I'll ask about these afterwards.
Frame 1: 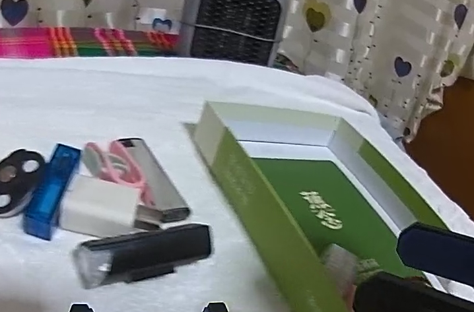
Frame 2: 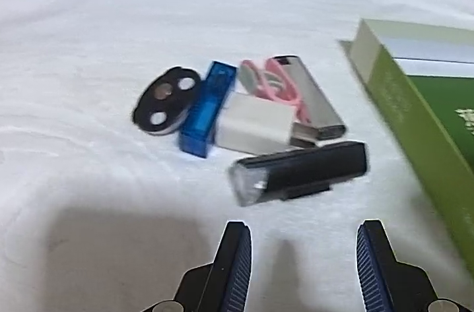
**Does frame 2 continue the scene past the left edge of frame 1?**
Yes.

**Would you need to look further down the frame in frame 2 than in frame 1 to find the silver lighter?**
No.

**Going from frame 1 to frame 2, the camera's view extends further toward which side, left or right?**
Left.

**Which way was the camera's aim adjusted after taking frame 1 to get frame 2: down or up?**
Down.

